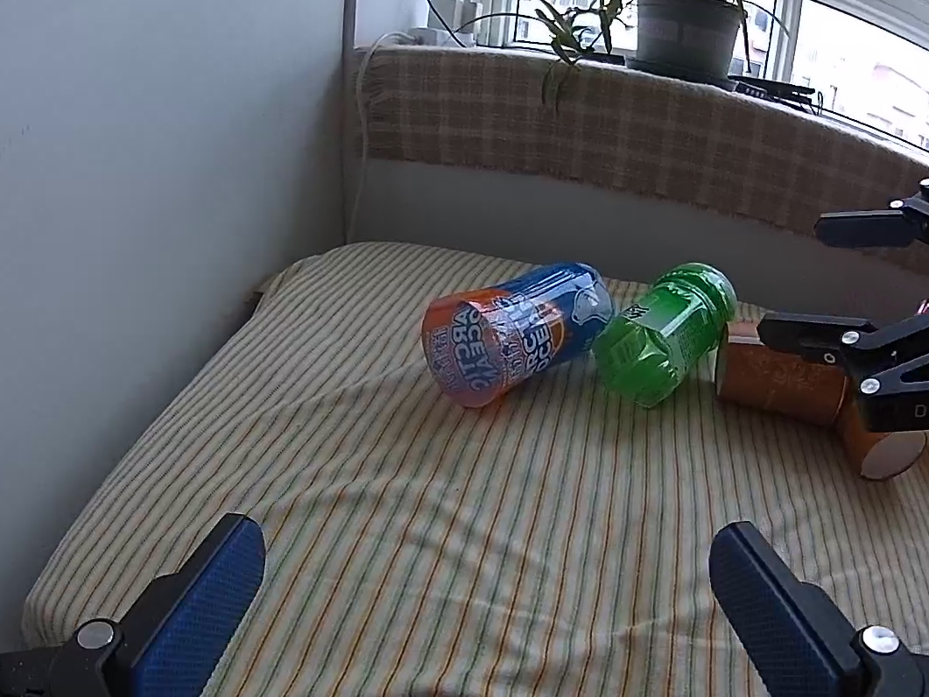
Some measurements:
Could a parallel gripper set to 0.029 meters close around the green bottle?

No.

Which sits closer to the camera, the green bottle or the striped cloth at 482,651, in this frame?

The striped cloth.

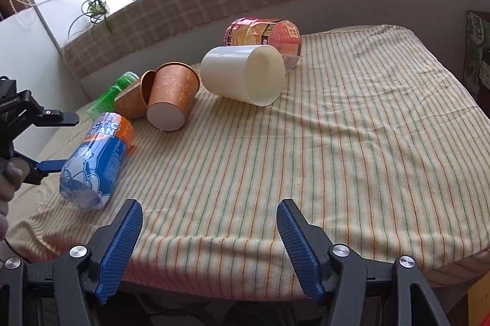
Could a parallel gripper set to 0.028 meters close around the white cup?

No.

